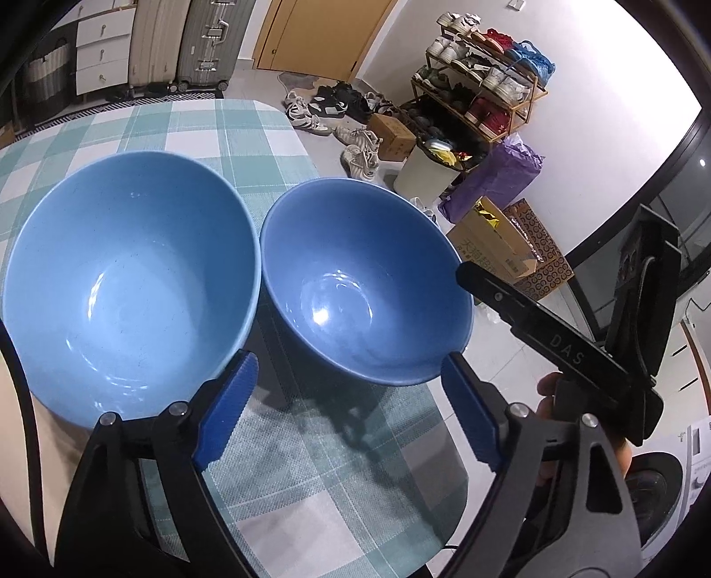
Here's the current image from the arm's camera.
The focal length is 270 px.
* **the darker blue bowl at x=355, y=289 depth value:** 298mm
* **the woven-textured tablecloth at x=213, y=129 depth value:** 368mm
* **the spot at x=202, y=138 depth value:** 347mm
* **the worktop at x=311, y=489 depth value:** 186mm
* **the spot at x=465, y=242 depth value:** 1175mm
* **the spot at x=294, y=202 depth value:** 236mm
